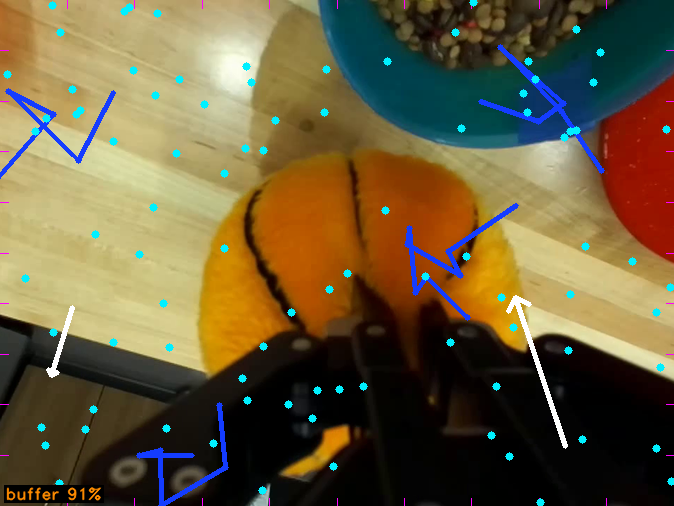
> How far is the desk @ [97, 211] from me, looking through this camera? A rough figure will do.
29 cm
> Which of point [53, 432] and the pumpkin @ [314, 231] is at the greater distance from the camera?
point [53, 432]
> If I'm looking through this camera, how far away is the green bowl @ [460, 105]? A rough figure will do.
19 cm
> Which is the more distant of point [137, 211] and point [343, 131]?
point [137, 211]
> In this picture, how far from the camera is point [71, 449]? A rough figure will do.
210 cm
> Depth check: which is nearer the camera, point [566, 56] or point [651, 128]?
point [566, 56]
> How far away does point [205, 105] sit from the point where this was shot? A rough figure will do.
24 cm
